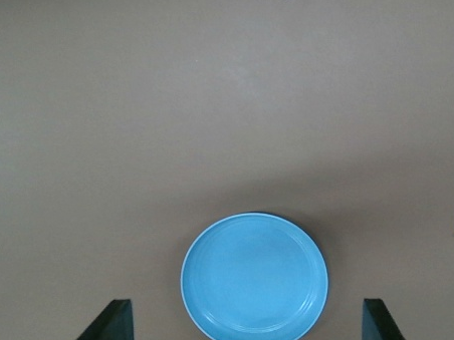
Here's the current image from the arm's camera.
The blue plate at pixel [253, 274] lies ahead of the gripper tips, along the gripper axis, by 36 centimetres.
